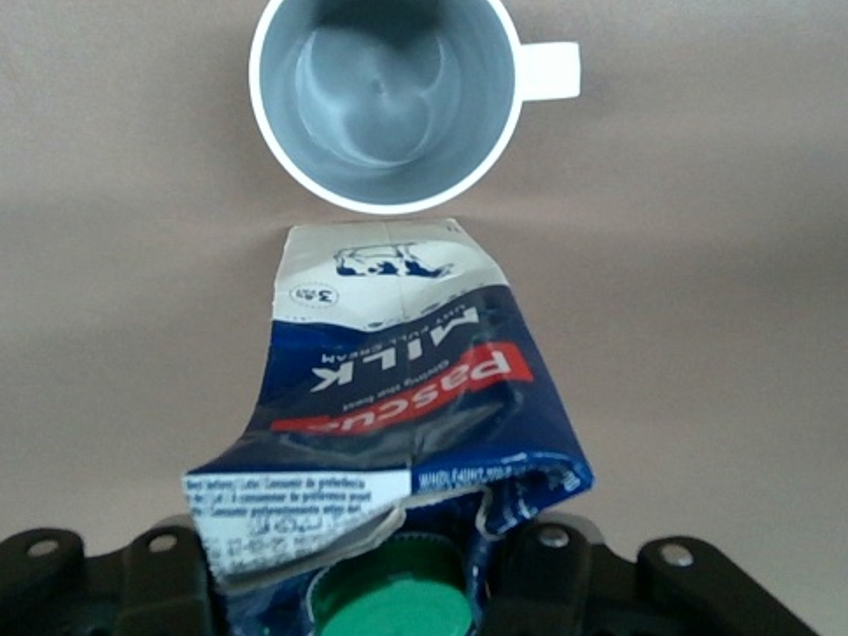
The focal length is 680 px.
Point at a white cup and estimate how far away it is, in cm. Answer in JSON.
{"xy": [393, 72], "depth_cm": 28.7}
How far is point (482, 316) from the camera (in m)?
0.153
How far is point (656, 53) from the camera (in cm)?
29.8
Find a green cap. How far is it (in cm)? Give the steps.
Pixel: (389, 607)
Edge pixels: (316, 620), (462, 593)
Span in the image = sqrt((462 - 316)^2 + (620 - 593)^2) = 148 px
Real span: about 2.4 cm
Depth = focal length * real span / span in the image = 680 * 2.4 / 148 = 11.0 cm
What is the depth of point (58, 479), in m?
0.318
